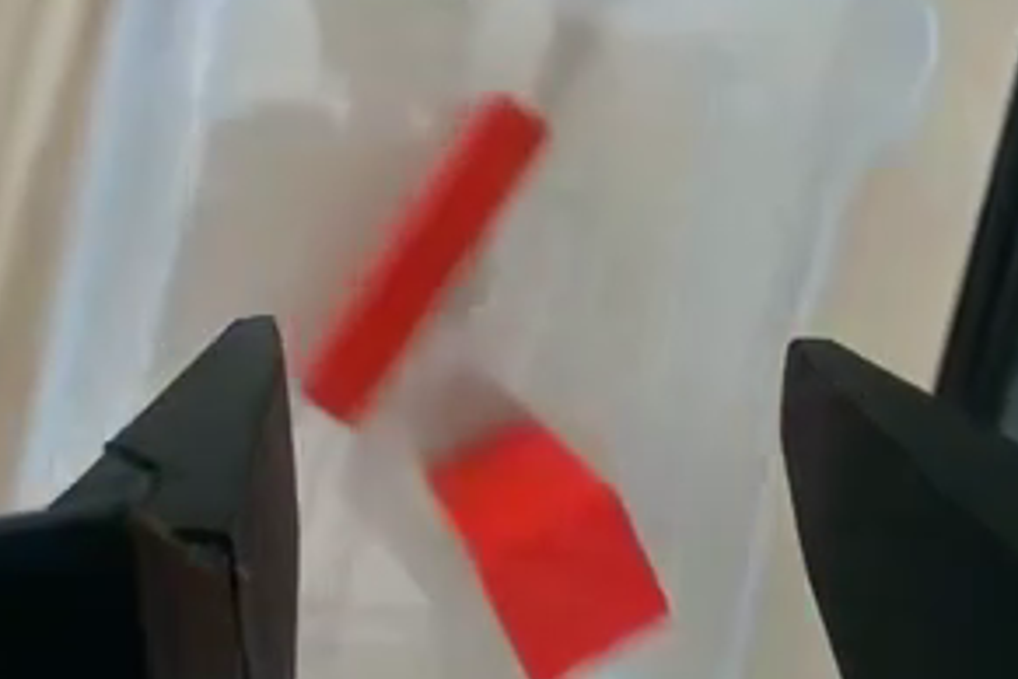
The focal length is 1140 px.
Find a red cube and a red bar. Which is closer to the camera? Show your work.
Red cube: pixel (536, 516), depth ≈ 21.6 cm
Red bar: pixel (481, 169), depth ≈ 24.0 cm
Depths: 21.6 < 24.0
Closer to the camera: red cube
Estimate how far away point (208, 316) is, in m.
0.257
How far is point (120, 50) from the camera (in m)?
0.250
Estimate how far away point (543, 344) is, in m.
0.276
